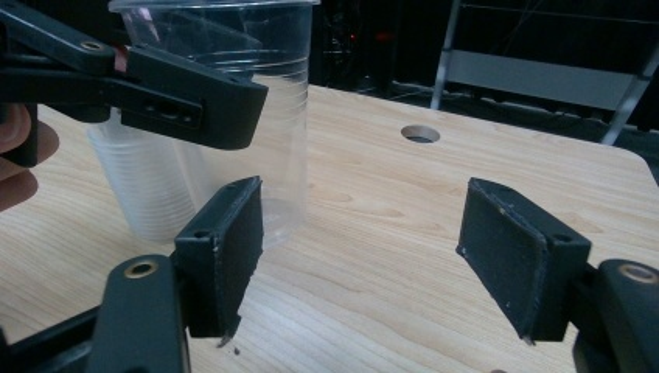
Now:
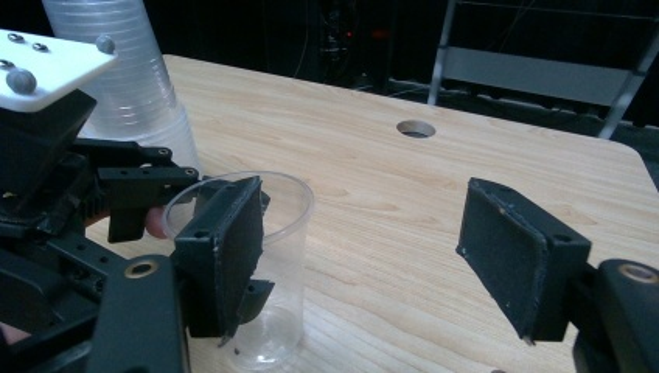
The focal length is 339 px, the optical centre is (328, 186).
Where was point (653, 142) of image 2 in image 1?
[657, 146]
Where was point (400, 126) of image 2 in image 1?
[404, 131]
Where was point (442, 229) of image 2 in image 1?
[446, 235]
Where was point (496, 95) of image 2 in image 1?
[499, 98]
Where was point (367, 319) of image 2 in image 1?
[372, 327]
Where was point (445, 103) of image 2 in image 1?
[448, 106]
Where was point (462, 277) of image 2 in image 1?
[467, 285]
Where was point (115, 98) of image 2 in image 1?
hidden
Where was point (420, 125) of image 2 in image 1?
[424, 129]
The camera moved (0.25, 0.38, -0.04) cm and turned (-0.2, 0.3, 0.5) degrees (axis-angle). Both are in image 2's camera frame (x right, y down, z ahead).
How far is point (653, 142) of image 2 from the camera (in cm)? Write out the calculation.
In image 1: (657, 146)
Lens distortion: small
Without the rotation = (657, 146) rotated by (0.2, -0.3, -0.5) degrees = (653, 142)
Shift in x = 653 - 653 = 0 px, too small to triangulate
Estimated depth ≈ 168.9 cm
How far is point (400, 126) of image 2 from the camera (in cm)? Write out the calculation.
In image 1: (404, 131)
Lens distortion: small
Without the rotation = (404, 131) rotated by (0.2, -0.3, -0.5) degrees = (402, 129)
Shift in y = 129 - 126 = 3 px, too small to triangulate
Estimated depth ≈ 45.4 cm
